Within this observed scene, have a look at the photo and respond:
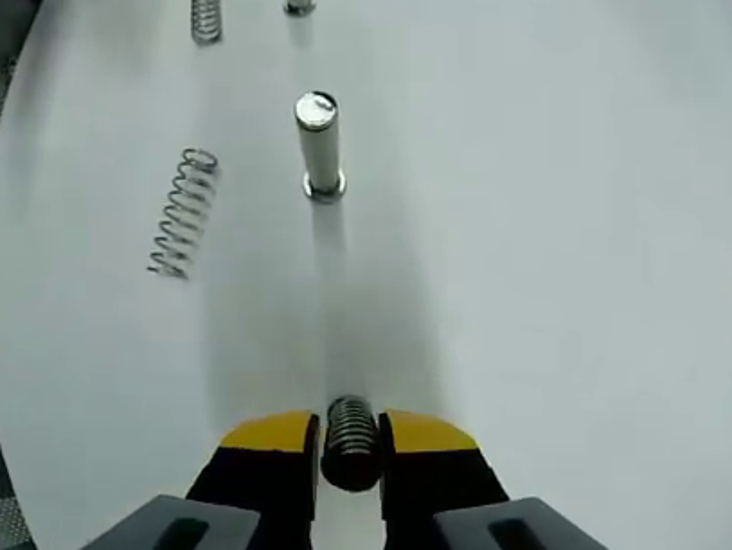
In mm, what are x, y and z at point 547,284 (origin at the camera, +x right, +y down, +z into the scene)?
(78, 5, 150)

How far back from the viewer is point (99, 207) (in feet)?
0.461

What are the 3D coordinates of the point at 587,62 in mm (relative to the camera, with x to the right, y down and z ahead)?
(135, -122, 172)

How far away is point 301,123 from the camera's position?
93mm

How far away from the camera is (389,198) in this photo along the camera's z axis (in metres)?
0.150

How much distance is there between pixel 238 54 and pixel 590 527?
0.295m

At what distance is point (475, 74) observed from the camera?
0.162 metres

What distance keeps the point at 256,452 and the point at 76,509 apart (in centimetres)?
13.6

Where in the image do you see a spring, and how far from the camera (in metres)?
[349, 435], 0.109 metres

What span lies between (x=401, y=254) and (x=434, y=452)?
0.080 meters

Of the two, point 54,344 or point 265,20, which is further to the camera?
point 265,20

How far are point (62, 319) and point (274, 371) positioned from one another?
10.4cm

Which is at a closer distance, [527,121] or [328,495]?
[328,495]

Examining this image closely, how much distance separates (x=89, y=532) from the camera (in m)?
0.117

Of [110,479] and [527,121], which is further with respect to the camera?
[527,121]

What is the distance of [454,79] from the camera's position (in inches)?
6.33

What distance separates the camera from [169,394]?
133mm

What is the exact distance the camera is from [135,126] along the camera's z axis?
5.79 inches
